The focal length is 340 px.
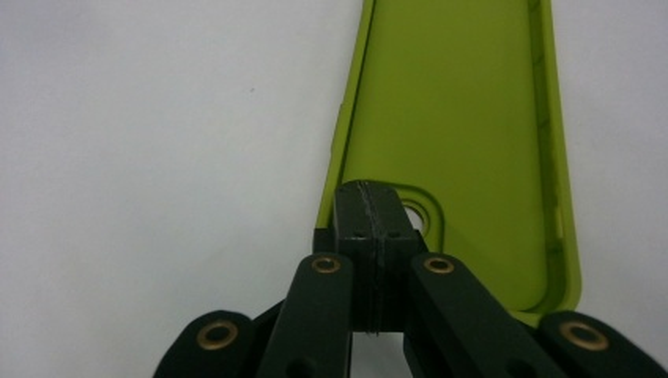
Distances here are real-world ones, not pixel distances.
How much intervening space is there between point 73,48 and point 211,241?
0.120 meters

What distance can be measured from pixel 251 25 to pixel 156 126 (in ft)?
0.208

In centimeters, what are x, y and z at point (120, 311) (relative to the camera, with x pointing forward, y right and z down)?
(10.7, -6.7, 3.9)

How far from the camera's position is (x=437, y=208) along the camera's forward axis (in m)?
0.101

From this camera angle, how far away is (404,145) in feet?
0.374

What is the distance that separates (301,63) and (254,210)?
0.068 m

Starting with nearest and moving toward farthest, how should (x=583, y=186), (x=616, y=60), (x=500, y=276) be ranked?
(x=500, y=276) → (x=583, y=186) → (x=616, y=60)

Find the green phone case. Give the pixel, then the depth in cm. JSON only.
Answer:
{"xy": [452, 111], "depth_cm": 13.4}

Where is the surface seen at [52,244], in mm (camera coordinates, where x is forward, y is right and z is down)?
(117, -97, 20)

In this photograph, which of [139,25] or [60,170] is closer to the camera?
[60,170]

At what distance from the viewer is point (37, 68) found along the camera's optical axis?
0.495ft

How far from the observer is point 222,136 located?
133 millimetres

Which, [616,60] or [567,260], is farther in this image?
[616,60]

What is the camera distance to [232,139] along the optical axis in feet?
0.433

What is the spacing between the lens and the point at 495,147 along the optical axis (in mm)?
113

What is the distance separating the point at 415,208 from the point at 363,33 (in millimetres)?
85

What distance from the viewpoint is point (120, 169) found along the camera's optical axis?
0.129 meters

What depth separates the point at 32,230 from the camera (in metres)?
0.120
